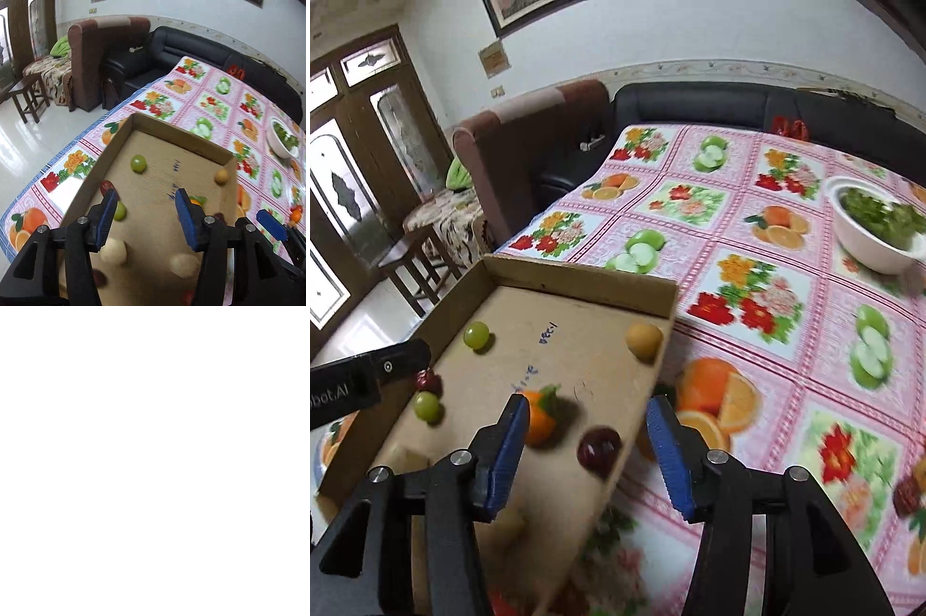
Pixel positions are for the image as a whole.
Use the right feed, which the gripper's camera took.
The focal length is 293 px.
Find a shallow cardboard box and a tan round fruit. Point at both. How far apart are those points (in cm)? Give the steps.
Shallow cardboard box: at (577, 278), depth ~ 24.5 cm
Tan round fruit: at (643, 339), depth ~ 19.8 cm
Offset in the image plane ~ 6.7 cm
Depth offset = 24.5 - 19.8 = 4.7 cm
Straight-line distance = sqrt(offset in the image plane**2 + depth offset**2) = sqrt(6.7**2 + 4.7**2) = 8.2 cm
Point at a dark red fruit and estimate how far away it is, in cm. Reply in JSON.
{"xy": [599, 451], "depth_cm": 15.0}
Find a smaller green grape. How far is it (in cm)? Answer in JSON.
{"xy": [426, 407], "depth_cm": 20.1}
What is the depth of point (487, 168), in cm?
108.5
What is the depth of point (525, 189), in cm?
128.3
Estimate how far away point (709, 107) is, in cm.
97.5
